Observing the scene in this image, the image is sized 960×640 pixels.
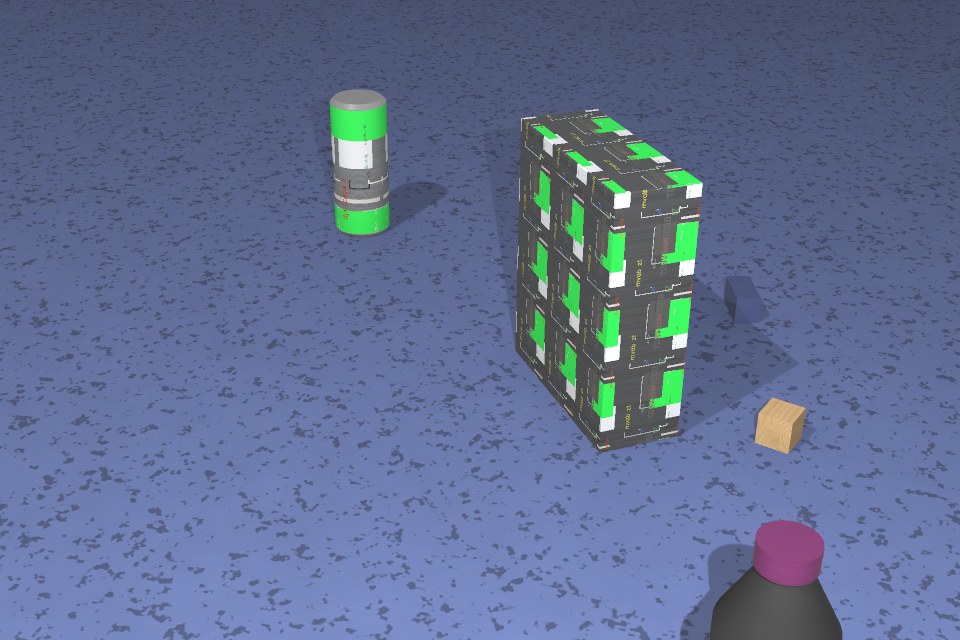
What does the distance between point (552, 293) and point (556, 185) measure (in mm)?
86

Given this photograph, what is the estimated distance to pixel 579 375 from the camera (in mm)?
906

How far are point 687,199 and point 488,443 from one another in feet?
0.748

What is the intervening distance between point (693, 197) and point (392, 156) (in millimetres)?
646

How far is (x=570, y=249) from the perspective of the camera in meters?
0.884

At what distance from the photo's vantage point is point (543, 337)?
3.151ft

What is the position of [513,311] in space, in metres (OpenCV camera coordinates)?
(0.029, -0.007, 1.086)

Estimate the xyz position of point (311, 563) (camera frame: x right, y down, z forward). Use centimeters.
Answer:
(-10.5, 15.2, 78.5)

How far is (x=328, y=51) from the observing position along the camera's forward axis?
1.780 meters

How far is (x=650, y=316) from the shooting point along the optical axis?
0.856 m

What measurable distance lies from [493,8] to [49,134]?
800 mm

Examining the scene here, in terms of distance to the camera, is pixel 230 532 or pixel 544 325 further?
pixel 544 325

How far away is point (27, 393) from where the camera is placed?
960 millimetres

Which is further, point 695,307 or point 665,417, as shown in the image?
point 695,307

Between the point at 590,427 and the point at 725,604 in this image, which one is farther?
the point at 590,427

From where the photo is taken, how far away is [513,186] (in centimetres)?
133.9

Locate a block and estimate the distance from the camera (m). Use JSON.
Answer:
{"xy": [742, 299], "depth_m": 1.060}

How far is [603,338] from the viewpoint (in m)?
0.855

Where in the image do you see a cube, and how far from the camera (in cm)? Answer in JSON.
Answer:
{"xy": [780, 425], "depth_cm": 89.1}
